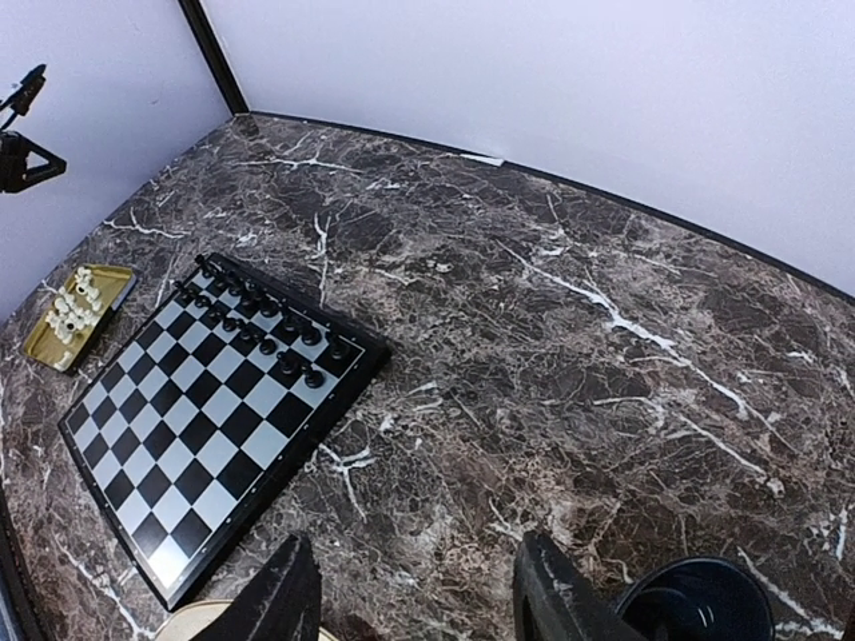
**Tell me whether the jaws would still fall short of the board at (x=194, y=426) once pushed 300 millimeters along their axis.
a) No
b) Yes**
a

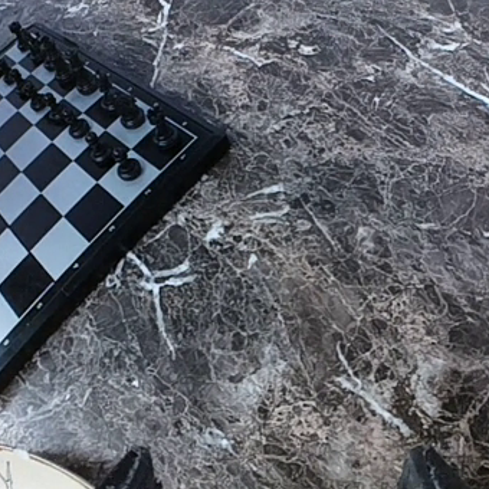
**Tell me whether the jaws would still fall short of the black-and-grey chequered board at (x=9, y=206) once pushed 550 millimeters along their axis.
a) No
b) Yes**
a

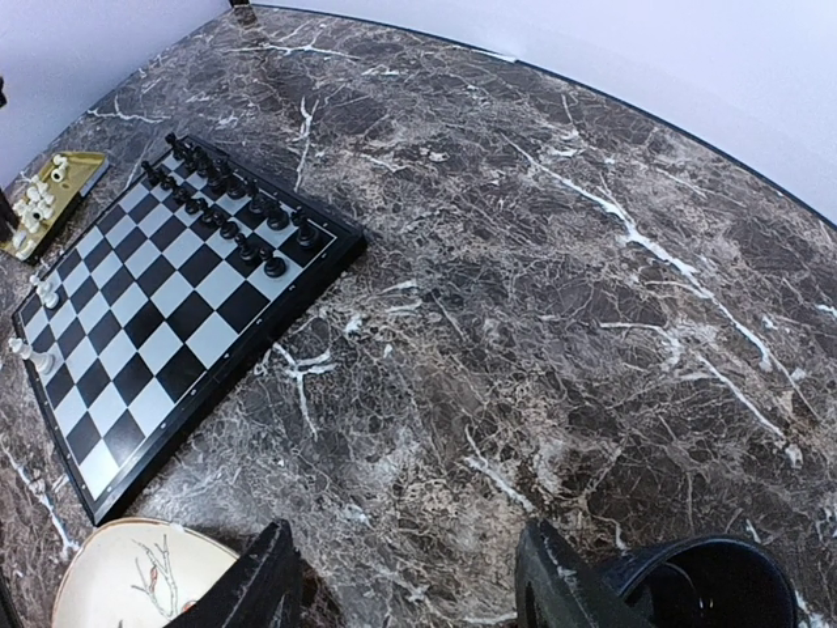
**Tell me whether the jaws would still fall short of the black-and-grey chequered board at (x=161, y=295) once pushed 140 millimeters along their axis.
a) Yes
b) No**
a

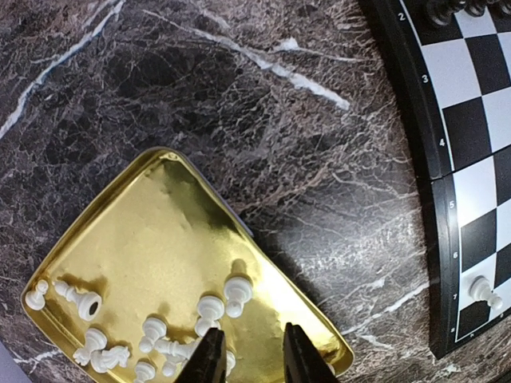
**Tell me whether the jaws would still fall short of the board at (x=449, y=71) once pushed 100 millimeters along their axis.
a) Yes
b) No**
b

